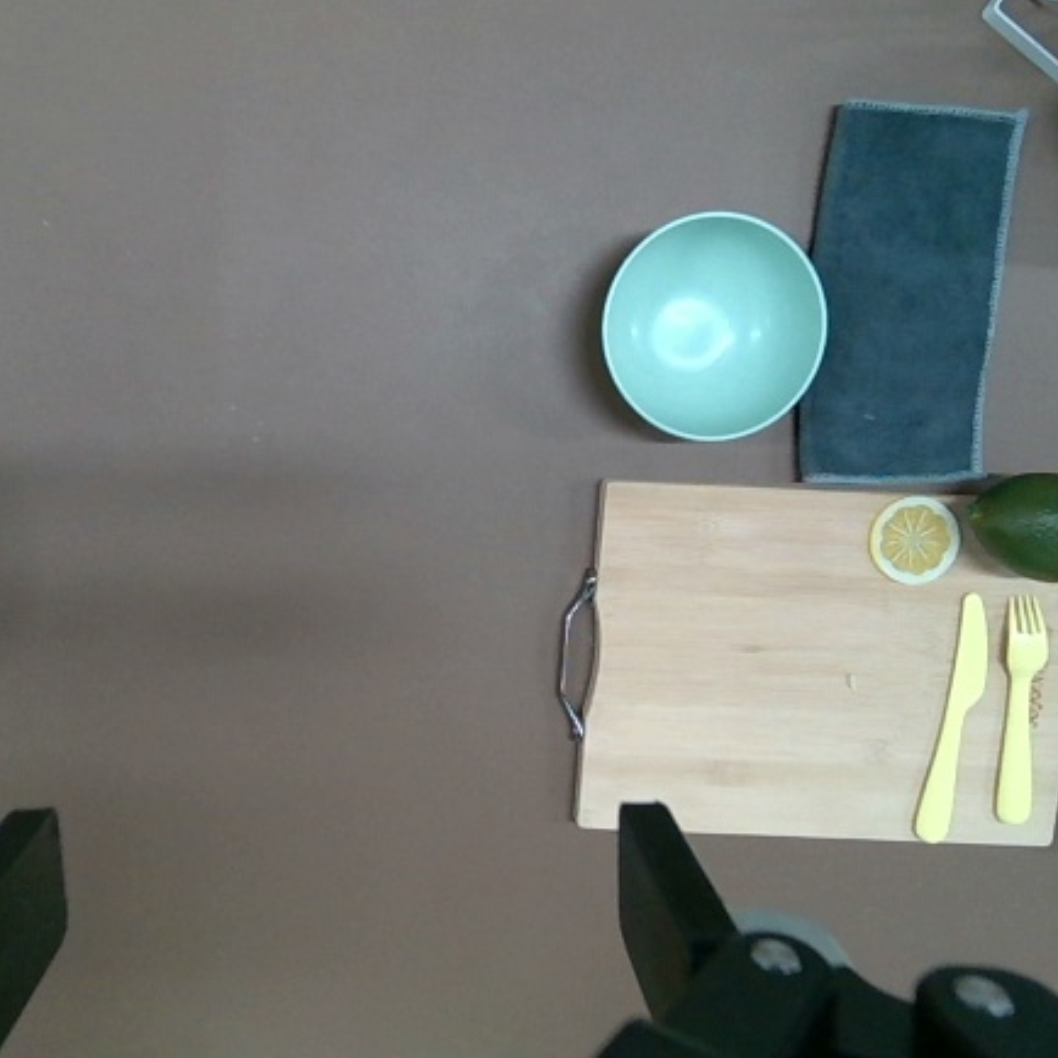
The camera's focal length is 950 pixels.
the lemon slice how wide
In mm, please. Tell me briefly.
Edge to edge, the lemon slice spans 58 millimeters.
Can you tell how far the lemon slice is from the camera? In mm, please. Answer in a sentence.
The lemon slice appears at a camera distance of 607 millimeters.
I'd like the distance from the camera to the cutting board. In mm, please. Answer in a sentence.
The cutting board appears at a camera distance of 621 millimeters.
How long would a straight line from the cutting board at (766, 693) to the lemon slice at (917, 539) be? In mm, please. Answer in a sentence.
The actual distance between the cutting board at (766, 693) and the lemon slice at (917, 539) is close to 139 millimeters.
